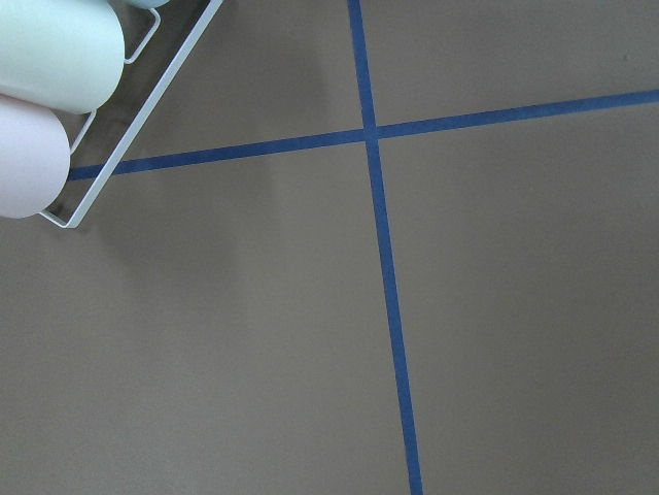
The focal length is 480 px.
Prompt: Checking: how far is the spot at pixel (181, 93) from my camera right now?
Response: approximately 38.6 centimeters

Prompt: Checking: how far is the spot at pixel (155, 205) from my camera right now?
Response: approximately 39.0 centimeters

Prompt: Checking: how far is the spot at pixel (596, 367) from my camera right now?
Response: approximately 38.3 centimeters

